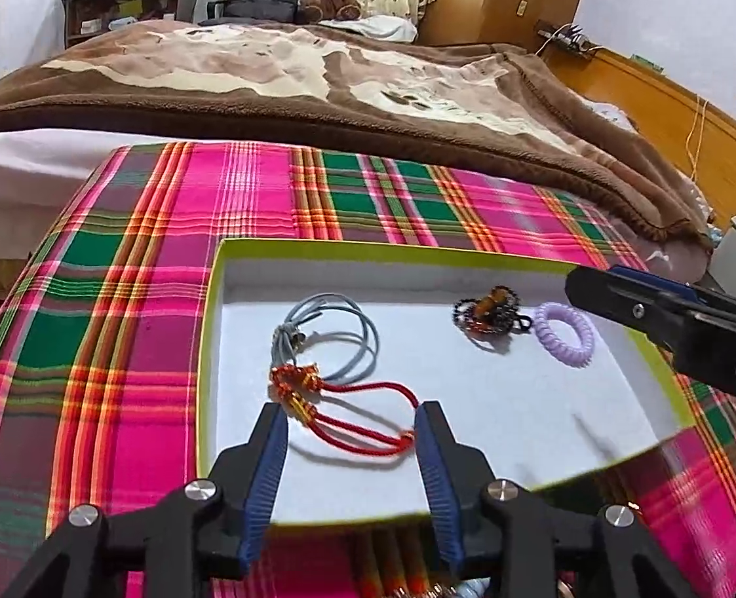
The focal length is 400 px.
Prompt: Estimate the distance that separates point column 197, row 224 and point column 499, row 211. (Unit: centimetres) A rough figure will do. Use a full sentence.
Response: The distance separating point column 197, row 224 and point column 499, row 211 is roughly 28 centimetres.

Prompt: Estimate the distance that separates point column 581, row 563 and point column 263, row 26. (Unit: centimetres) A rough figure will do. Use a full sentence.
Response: The distance separating point column 581, row 563 and point column 263, row 26 is roughly 189 centimetres.

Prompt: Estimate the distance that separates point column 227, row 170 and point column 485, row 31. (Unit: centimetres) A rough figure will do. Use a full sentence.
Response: The distance separating point column 227, row 170 and point column 485, row 31 is roughly 192 centimetres.

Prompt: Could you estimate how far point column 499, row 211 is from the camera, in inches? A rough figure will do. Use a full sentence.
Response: Along the camera's viewing axis, point column 499, row 211 is 15 inches out.

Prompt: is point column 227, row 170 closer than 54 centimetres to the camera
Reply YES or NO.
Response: YES

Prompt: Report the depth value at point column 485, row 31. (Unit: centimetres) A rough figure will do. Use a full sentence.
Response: From the lens, point column 485, row 31 is about 162 centimetres away.

